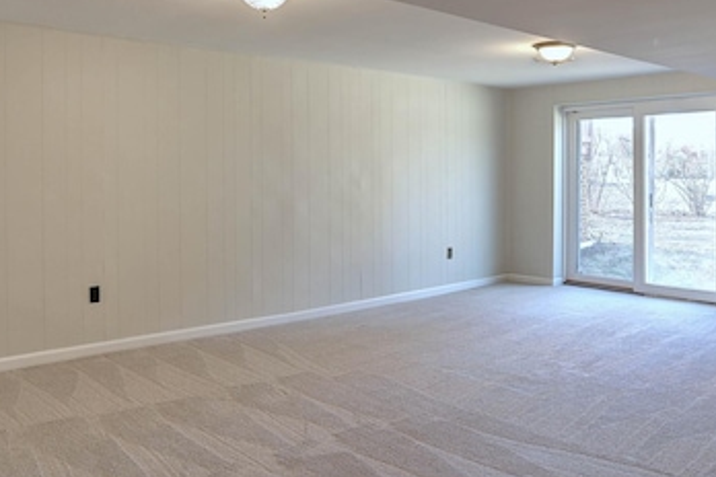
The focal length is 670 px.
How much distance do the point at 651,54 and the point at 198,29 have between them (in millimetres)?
2988

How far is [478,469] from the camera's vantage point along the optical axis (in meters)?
3.02

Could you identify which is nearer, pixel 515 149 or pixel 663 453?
pixel 663 453

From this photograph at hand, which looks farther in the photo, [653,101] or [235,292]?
[653,101]

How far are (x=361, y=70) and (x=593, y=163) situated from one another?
297 centimetres

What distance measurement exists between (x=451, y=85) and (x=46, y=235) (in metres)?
4.49

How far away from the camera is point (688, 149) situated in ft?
22.1

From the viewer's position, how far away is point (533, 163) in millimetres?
7819

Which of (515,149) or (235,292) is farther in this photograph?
(515,149)

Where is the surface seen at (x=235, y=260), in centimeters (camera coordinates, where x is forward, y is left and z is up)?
(561, 102, -17)

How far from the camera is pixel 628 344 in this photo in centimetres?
515

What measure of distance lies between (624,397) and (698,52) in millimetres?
2115

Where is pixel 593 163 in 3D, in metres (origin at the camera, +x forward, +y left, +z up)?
(7.55, -2.65, 0.86)

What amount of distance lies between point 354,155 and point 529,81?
7.52 ft

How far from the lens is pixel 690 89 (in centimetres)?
647

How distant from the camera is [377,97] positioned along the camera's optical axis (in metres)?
6.55

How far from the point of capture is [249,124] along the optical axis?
560cm

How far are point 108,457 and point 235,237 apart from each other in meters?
2.66

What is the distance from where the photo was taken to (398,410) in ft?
12.3

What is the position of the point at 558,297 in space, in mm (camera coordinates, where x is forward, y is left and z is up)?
(7009, -2053, -582)

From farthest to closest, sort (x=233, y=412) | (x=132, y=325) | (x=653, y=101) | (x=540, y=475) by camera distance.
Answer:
(x=653, y=101), (x=132, y=325), (x=233, y=412), (x=540, y=475)

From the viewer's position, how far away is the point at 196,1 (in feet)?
12.4

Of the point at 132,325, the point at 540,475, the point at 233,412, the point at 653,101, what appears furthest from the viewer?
the point at 653,101
